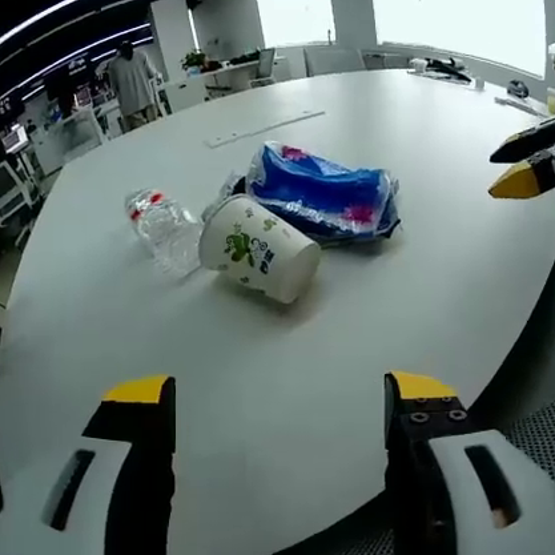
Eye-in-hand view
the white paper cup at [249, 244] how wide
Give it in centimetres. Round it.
6 cm
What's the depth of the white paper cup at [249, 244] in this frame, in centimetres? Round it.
21 cm
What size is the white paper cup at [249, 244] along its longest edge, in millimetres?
95 mm
